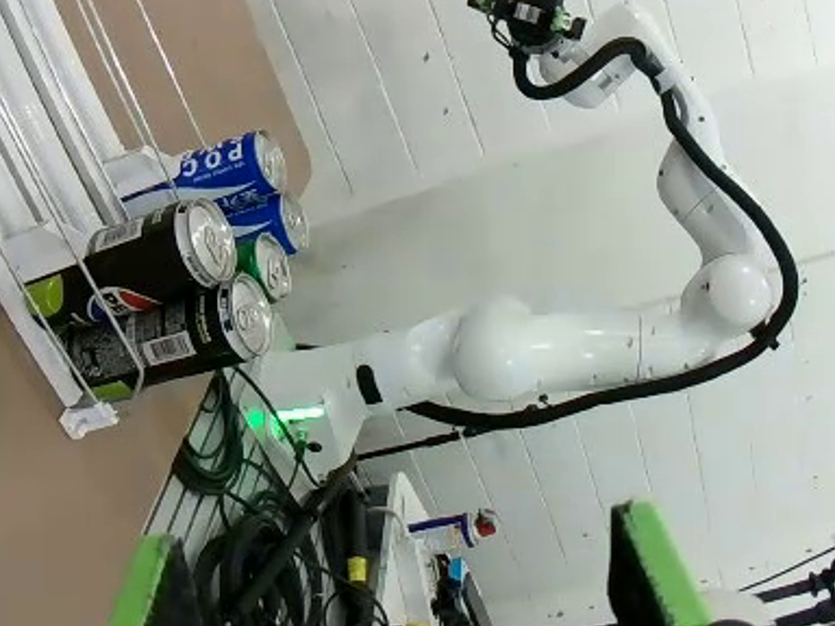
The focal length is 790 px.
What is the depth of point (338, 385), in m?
1.066
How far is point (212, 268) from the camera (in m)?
0.453
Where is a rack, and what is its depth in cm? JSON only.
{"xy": [3, 109], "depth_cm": 48.7}
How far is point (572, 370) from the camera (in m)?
0.997
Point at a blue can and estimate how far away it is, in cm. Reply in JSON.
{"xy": [240, 172], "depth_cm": 58.1}
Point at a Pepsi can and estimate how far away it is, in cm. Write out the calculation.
Pixel: (144, 261)
Opposite edges: (117, 226), (146, 310)
Size in pixels = √((146 - 117)² + (310 - 226)²) = 89 px
Real size ≈ 5.4 cm
Depth = focal length · real size / size in pixels = 790 · 5.4 / 89 = 47.9 cm
